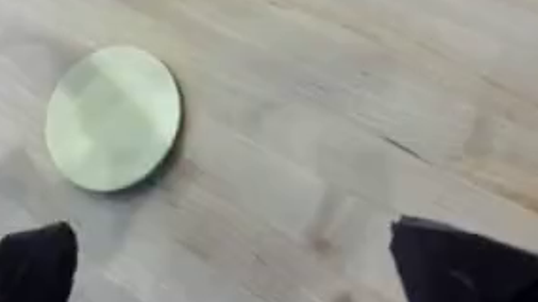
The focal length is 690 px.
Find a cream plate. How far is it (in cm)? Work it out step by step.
Position in the image: (112, 117)
Opposite edges: (81, 187), (148, 52)
Apparent span = √((148 - 81)² + (187 - 52)²) = 151 px
Actual span ≈ 11.6 cm
Depth = focal length × actual span / apparent span = 690 × 11.6 / 151 = 53.0 cm
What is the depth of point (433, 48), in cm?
46.8
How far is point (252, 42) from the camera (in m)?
0.513
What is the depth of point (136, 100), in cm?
52.9
